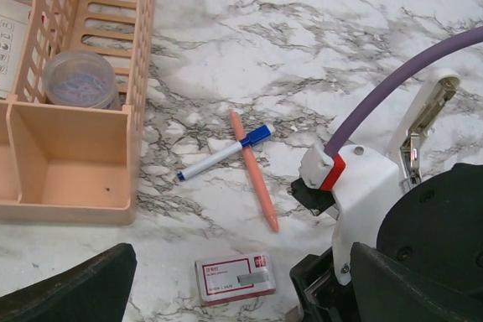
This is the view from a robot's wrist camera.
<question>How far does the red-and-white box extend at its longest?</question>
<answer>0.067 meters</answer>
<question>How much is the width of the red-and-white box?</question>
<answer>0.039 meters</answer>
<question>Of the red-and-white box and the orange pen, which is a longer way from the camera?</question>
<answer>the orange pen</answer>
